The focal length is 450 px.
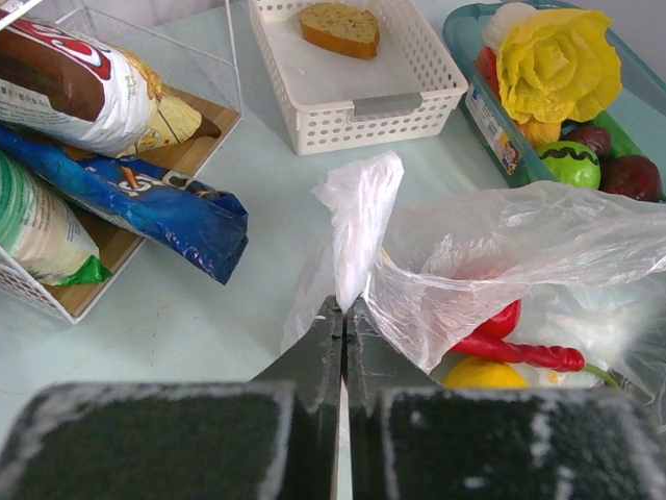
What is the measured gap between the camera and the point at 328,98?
590mm

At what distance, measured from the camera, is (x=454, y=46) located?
1.806 feet

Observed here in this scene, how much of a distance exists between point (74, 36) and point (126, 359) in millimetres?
263

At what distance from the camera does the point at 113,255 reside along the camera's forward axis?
43.2cm

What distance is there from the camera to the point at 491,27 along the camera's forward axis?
57.9 centimetres

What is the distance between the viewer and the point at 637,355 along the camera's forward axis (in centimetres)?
39.5

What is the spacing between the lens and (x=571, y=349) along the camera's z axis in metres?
0.41

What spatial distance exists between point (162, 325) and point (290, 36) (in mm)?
452

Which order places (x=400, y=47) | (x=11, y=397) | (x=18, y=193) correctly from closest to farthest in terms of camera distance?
(x=18, y=193), (x=11, y=397), (x=400, y=47)

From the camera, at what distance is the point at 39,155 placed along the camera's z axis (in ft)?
1.11

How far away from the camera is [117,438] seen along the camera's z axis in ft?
0.11

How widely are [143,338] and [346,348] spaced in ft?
1.17

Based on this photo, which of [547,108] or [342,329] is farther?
[547,108]

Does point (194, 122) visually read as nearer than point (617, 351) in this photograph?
No

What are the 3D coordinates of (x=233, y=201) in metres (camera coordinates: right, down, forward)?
(-0.097, -0.047, 0.443)

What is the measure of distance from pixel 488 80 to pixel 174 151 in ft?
1.28

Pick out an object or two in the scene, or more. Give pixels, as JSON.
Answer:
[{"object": "plastic bag", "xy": [552, 241]}]

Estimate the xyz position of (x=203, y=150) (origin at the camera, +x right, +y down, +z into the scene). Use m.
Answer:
(-0.146, -0.112, 0.513)
